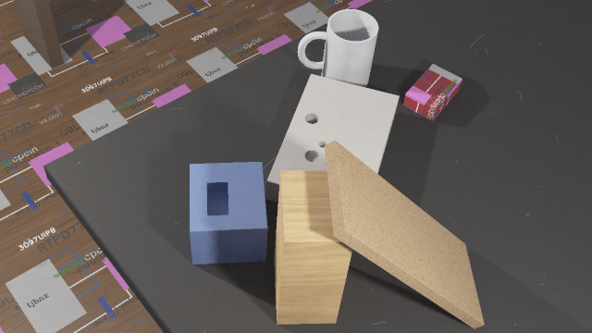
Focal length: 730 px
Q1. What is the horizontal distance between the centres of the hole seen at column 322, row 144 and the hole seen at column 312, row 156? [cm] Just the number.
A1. 2

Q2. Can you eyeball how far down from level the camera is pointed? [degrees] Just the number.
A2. 51

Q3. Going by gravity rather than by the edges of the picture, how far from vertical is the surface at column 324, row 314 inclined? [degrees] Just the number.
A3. 0

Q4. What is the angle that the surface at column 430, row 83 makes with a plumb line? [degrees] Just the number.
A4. 90

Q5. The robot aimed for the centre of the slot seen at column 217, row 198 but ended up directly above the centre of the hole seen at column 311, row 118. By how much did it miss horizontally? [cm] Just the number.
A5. 19

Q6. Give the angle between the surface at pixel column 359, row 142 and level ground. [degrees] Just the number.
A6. 0

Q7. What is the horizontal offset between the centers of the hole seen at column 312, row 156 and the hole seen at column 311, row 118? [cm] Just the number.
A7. 6

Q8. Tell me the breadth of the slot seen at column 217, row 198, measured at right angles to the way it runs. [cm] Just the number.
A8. 2

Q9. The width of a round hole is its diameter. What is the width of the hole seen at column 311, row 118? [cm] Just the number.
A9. 2

